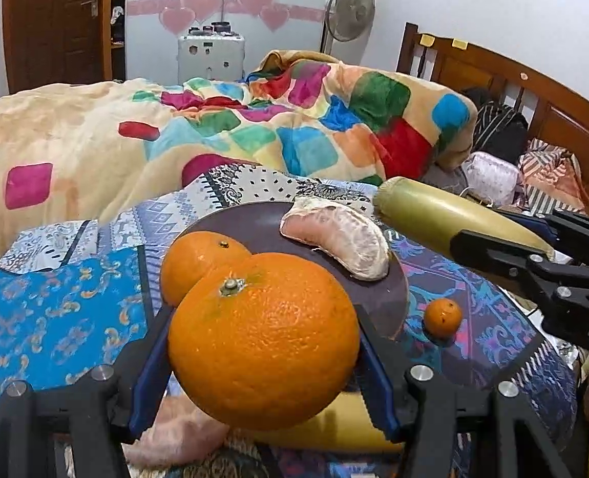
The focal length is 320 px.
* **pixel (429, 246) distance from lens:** 166 millimeters
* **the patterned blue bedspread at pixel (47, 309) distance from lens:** 190 millimeters
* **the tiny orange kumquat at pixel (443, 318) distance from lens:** 220 millimeters
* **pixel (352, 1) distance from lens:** 1380 millimeters
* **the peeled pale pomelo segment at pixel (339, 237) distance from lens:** 276 millimeters
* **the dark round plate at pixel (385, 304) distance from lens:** 236 millimeters
